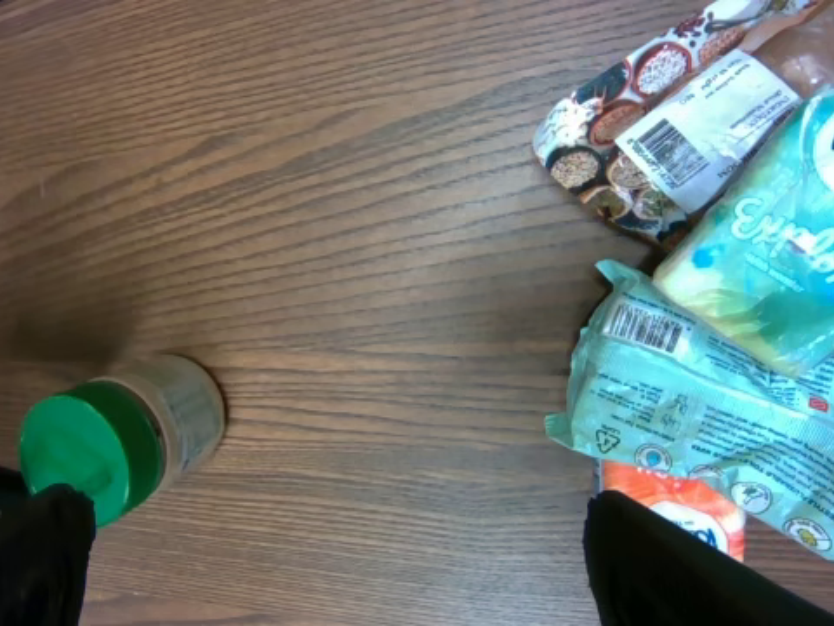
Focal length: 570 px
The bottle located at column 120, row 433: how wide? (in inches)
2.3 in
What would the bottle located at column 120, row 433 measure tip to tip? (in inches)
4.0 in
Tell me the distance from the viewpoint to the bottle located at column 120, row 433. (in inches)
9.2 in
